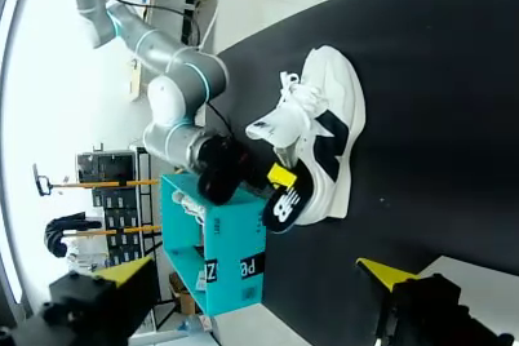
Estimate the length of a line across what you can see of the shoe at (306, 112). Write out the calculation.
True size ~ 21.9 cm
Edge pixels: (284, 72), (349, 189)
Apparent size = sqrt((349 - 284)**2 + (189 - 72)**2) = 134 px
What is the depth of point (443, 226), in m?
0.285
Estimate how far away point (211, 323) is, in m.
3.000
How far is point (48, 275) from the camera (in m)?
2.684
